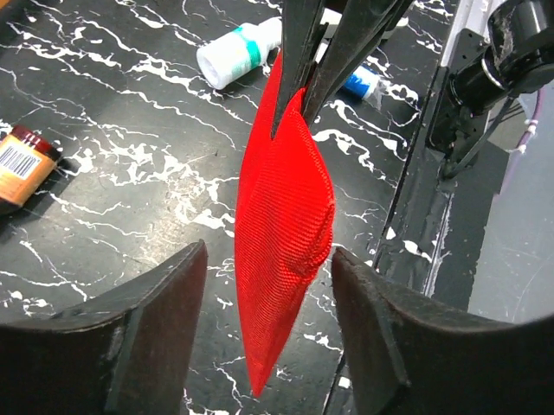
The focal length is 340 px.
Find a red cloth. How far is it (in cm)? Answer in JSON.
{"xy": [286, 203], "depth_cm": 12.2}
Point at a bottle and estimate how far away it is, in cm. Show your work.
Pixel: (228, 58)
Edges: (233, 31), (253, 67)
Span in the image = √((253 - 233)² + (67 - 31)²) = 41 px
True span ≈ 4.1 cm
Depth = focal length · true span / span in the image = 340 · 4.1 / 41 = 34.0 cm
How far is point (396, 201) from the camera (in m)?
0.396
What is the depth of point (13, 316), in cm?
29.4
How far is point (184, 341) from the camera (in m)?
0.112
